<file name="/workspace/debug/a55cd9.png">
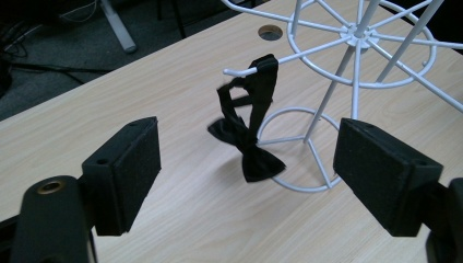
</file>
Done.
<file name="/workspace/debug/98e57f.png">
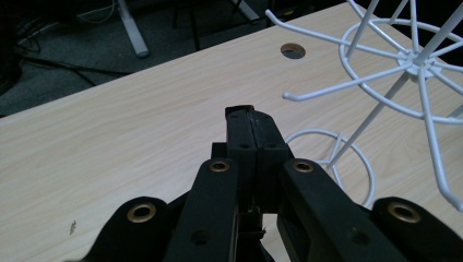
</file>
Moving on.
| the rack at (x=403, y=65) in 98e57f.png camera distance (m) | 0.155 |
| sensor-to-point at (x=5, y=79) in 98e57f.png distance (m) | 1.243 |
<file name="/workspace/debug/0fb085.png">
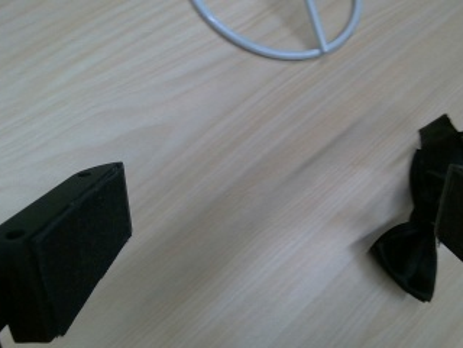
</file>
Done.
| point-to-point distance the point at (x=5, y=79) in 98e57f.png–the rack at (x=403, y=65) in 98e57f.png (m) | 1.718 |
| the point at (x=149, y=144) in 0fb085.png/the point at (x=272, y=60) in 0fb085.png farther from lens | point at (x=272, y=60) in 0fb085.png |
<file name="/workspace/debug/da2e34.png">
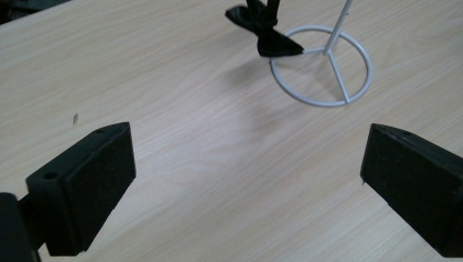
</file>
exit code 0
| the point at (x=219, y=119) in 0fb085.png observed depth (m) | 0.197 |
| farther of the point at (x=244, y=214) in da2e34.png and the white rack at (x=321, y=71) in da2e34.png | white rack at (x=321, y=71) in da2e34.png |
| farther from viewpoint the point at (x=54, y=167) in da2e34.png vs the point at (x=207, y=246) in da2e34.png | point at (x=207, y=246) in da2e34.png |
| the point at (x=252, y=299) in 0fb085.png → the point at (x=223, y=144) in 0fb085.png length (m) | 0.091 |
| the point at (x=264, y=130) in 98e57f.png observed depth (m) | 0.100 |
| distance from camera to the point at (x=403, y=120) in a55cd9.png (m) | 0.374 |
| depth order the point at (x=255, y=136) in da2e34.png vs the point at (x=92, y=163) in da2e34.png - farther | point at (x=255, y=136) in da2e34.png |
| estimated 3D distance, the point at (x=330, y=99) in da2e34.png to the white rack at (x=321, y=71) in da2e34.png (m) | 0.046 |
